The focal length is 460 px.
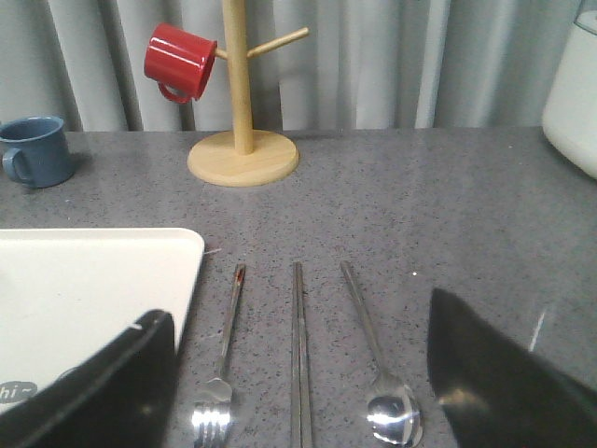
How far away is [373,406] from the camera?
317 mm

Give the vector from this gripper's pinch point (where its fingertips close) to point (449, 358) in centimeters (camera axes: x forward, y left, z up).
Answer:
(-1.4, -3.1, 0.0)

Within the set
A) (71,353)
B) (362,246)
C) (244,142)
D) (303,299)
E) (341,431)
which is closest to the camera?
(341,431)

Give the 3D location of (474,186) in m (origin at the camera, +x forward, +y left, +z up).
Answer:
(0.560, -0.217, 0.033)

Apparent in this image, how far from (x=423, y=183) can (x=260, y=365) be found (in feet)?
1.059

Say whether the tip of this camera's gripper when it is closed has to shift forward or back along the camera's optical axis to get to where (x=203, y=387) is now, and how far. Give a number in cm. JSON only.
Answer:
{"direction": "forward", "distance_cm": 20.2}

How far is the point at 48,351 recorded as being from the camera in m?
0.357

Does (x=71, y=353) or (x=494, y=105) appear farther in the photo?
(x=494, y=105)

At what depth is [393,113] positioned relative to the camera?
70.0cm

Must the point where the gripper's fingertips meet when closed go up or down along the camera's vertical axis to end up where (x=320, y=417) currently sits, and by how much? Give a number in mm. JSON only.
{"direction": "down", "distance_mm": 106}

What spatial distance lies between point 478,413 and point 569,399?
0.023m

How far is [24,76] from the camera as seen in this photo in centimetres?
67.7

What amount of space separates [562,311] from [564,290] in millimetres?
29

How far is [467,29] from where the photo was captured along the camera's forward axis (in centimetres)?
64.7

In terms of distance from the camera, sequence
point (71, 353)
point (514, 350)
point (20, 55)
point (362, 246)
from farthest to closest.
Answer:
point (20, 55) → point (362, 246) → point (71, 353) → point (514, 350)

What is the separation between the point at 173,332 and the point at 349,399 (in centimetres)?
23.7

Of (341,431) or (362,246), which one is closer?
(341,431)

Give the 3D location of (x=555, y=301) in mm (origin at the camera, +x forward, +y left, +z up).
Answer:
(399, -224, -75)

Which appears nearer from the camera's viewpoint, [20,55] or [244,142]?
[244,142]

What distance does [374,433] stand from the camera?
0.302m

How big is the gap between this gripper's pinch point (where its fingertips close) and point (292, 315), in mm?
276

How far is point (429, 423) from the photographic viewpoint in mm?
308

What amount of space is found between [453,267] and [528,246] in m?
0.087

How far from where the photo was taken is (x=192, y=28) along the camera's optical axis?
2.078 ft

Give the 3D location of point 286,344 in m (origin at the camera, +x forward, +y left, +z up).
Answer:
(0.362, 0.007, -0.103)

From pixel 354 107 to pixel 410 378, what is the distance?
0.456m

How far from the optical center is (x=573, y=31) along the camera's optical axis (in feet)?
1.766
